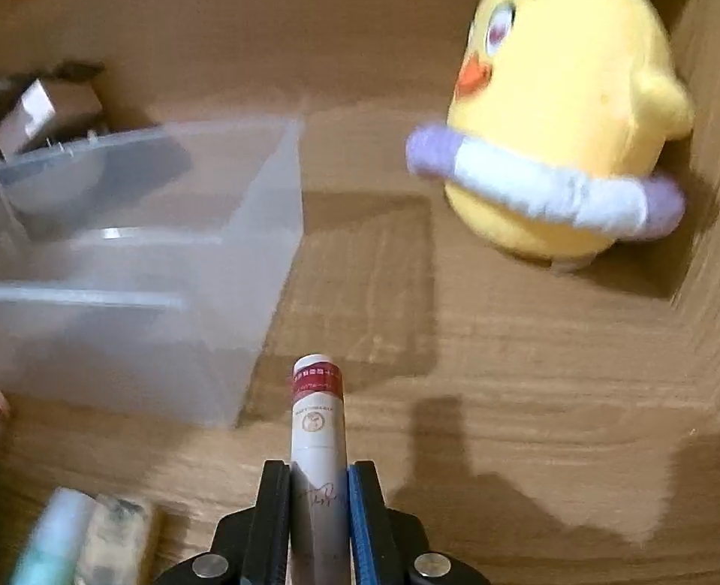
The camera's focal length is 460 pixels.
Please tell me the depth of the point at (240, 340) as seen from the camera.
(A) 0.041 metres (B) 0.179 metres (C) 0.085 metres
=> B
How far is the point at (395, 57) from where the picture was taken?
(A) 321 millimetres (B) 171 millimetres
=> A
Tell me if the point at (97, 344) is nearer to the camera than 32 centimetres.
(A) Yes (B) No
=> A
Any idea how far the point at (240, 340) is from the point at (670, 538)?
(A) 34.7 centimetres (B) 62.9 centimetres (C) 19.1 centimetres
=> C
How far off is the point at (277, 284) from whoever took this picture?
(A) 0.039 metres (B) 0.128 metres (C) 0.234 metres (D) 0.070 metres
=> C
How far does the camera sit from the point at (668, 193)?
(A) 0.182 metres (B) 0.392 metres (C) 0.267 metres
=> A
